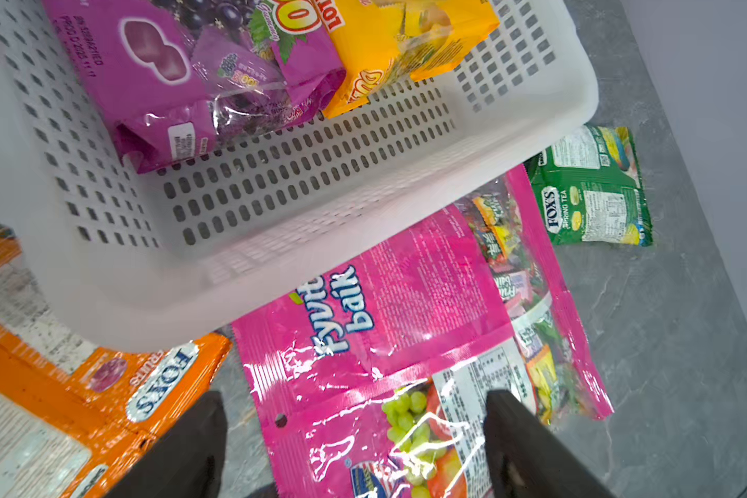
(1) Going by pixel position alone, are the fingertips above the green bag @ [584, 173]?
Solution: no
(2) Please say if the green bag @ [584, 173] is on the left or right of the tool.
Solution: right
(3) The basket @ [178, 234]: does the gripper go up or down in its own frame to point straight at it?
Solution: down
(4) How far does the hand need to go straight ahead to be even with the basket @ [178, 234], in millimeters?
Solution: 135 mm
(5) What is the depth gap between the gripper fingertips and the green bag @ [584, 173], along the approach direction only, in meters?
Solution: 0.270 m
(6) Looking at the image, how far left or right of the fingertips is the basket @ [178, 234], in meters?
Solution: 0.112 m to the left
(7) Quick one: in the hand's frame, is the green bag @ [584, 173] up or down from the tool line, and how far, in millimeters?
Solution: 42 mm down
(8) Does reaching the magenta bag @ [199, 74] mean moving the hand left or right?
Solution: left
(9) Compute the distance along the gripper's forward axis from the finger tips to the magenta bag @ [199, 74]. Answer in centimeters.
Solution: 14.3 cm
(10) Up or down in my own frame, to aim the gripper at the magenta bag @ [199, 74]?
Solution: up
